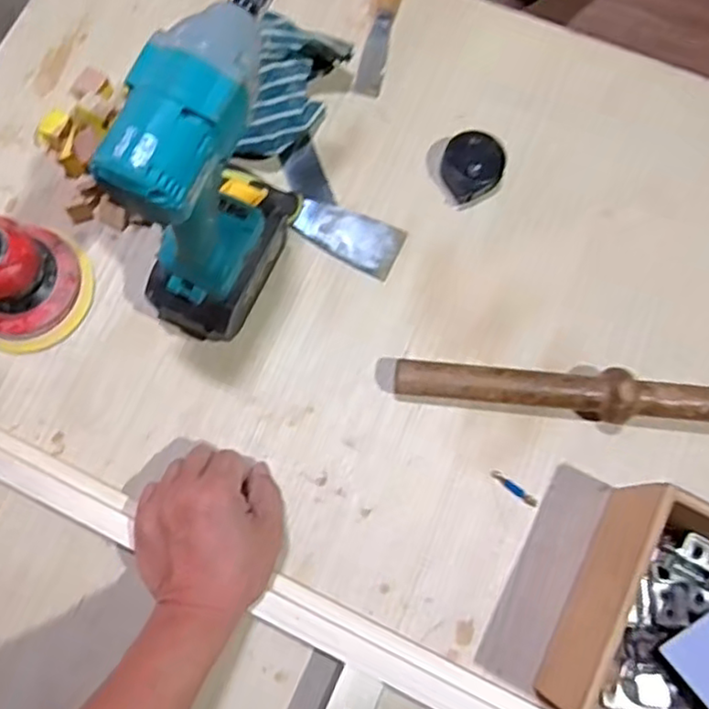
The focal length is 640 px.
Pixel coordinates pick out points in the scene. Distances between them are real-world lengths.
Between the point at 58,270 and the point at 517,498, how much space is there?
42.5cm

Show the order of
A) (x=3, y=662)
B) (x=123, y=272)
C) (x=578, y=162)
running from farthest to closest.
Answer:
1. (x=578, y=162)
2. (x=123, y=272)
3. (x=3, y=662)

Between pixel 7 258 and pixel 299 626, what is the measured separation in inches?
13.79

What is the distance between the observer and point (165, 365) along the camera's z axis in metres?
0.538

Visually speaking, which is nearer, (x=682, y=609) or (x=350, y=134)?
(x=682, y=609)

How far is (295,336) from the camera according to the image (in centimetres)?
55.5

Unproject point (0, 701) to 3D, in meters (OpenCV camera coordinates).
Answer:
(-0.267, 0.261, 0.463)

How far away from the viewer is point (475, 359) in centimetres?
56.3

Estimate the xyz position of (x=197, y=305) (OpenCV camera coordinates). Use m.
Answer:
(-0.124, -0.039, 0.486)

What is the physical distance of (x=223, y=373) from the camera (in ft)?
1.782

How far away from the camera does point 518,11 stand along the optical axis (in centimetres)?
64.8

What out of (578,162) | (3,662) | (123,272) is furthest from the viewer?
(578,162)

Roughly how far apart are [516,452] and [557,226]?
0.687 ft

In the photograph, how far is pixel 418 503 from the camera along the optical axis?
0.533m

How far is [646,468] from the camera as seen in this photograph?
0.558 meters

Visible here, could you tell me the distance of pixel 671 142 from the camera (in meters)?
0.625

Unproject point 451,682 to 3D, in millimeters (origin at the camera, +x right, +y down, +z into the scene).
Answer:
(69, 243, 491)

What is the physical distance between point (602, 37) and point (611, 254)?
237 millimetres

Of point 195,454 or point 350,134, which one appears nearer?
point 195,454

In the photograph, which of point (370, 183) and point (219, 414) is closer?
point (219, 414)

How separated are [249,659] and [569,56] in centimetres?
61.7

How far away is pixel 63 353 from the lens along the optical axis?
52.9cm

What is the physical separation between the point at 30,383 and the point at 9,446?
0.061 m
